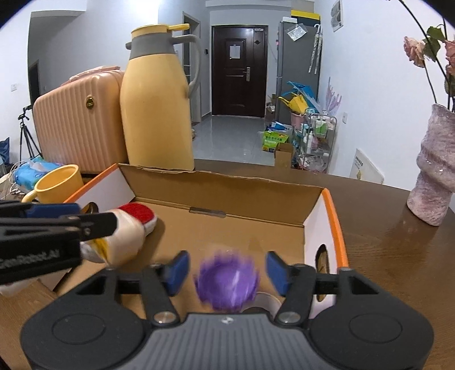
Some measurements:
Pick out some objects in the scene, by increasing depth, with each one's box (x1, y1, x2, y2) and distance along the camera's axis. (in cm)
1. purple scrubber: [195, 254, 259, 312]; 13.1 cm
2. yellow mug: [22, 165, 84, 204]; 25.5 cm
3. yellow thermos jug: [120, 24, 201, 170]; 31.3 cm
4. cardboard box: [57, 164, 348, 318]; 32.1 cm
5. pink suitcase: [33, 67, 128, 174]; 34.7 cm
6. white bottle: [306, 131, 313, 154]; 177.7 cm
7. cardboard box: [274, 143, 294, 168]; 191.6 cm
8. gray refrigerator: [275, 22, 320, 124]; 213.1 cm
9. yellow watering can: [278, 93, 308, 114]; 217.9 cm

